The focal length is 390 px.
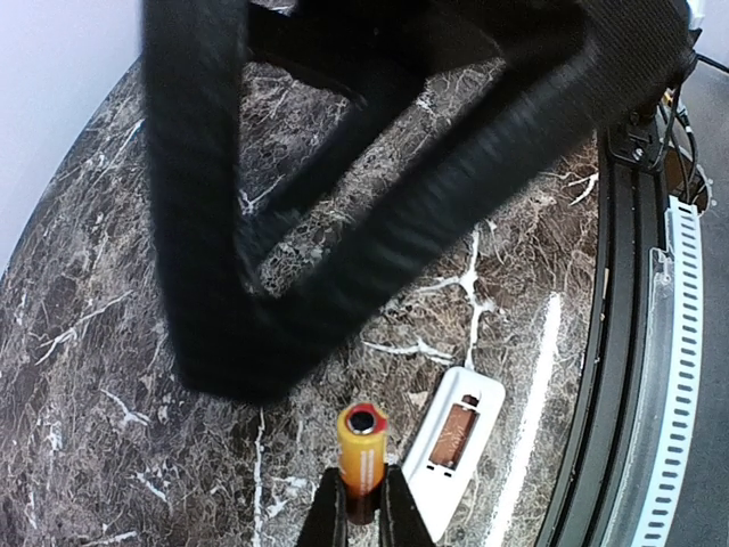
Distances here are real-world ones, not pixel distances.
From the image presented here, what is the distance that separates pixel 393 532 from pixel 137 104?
1.995ft

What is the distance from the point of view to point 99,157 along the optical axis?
446 mm

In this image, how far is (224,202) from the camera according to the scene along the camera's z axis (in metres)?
0.037

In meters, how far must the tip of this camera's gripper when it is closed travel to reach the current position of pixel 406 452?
0.199

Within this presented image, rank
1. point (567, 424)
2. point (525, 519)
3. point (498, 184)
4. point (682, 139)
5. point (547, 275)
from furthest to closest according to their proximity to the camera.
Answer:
point (682, 139)
point (547, 275)
point (567, 424)
point (525, 519)
point (498, 184)

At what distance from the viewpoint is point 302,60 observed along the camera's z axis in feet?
0.310

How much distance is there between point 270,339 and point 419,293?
279 millimetres

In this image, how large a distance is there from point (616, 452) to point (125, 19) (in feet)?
2.929

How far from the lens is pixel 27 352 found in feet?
1.150

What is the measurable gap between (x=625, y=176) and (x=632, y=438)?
0.256 m

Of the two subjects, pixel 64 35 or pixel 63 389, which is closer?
pixel 63 389

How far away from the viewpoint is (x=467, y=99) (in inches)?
15.12

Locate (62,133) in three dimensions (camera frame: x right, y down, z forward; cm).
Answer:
(-46.9, -22.6, 47.5)

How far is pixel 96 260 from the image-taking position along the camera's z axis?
0.380 m

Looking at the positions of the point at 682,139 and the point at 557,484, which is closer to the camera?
the point at 557,484

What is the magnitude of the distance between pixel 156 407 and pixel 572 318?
37.0cm

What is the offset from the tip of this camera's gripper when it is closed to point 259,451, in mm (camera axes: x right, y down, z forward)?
(-79, 87, 193)

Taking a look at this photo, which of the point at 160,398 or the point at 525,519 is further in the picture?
the point at 160,398

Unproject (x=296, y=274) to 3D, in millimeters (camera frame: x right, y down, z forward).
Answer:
(-51, -1, 337)

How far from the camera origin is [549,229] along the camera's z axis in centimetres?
32.0

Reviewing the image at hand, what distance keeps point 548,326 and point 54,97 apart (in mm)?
716

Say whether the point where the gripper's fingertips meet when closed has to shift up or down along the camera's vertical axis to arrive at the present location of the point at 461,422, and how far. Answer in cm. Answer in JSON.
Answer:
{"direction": "down", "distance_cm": 5.0}

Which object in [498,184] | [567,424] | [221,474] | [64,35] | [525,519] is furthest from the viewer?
[64,35]

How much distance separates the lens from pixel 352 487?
80 mm

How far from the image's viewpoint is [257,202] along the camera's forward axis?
0.359 meters

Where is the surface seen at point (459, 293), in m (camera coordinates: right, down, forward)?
(0.085, 0.015, 0.311)

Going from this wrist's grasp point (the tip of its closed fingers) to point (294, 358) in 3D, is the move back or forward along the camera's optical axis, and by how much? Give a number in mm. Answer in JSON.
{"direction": "back", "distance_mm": 46}
